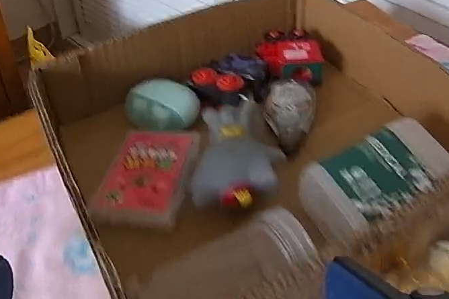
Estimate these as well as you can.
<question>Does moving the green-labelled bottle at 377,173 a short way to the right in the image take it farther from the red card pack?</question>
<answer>yes</answer>
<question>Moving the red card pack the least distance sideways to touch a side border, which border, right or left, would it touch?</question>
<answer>left</answer>
